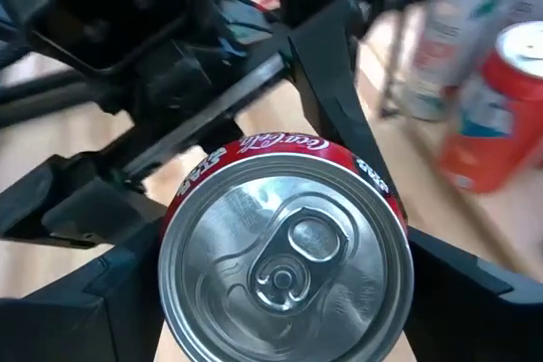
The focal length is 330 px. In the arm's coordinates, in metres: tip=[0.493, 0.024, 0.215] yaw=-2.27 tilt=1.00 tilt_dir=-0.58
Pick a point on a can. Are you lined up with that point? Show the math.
Can: at (288, 273)
Spot straight below the gripper: (285, 233)
Offset right in the image ≈ 0.002 m
Offset up in the image ≈ -0.024 m
Image right, in the arm's axes = (cos(yaw), sin(yaw)) = (cos(-2.27), sin(-2.27)) = (-0.644, -0.765)
Image up, in the arm's axes = (-sin(yaw), cos(yaw)) = (0.765, -0.644)
Move = offset right * image right + offset up * image up = 0.002 * (-0.644, -0.765) + (-0.024) * (0.765, -0.644) = (-0.020, 0.014) m
New position = tip + move = (0.493, 0.024) + (-0.020, 0.014) = (0.473, 0.038) m
Length of the move = sqrt((-0.020)^2 + 0.014^2) = 0.024 m
Lined up (within 0.02 m)? 0.024 >= 0.02, so no
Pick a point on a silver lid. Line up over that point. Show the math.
Silver lid: at (535, 43)
Spot straight below the gripper: (285, 233)
Offset right in the image ≈ 0.159 m
Offset up in the image ≈ 0.135 m
Image right, in the arm's axes = (cos(yaw), sin(yaw)) = (cos(-2.27), sin(-2.27)) = (-0.644, -0.765)
Image up, in the arm's axes = (-sin(yaw), cos(yaw)) = (0.765, -0.644)
Move = offset right * image right + offset up * image up = 0.159 * (-0.644, -0.765) + 0.135 * (0.765, -0.644) = (0.001, -0.209) m
New position = tip + move = (0.493, 0.024) + (0.001, -0.209) = (0.494, -0.185) m
Length of the move = sqrt(0.001^2 + (-0.209)^2) = 0.209 m
Lined up to begin with (within 0.02 m)? 0.209 >= 0.02, so no
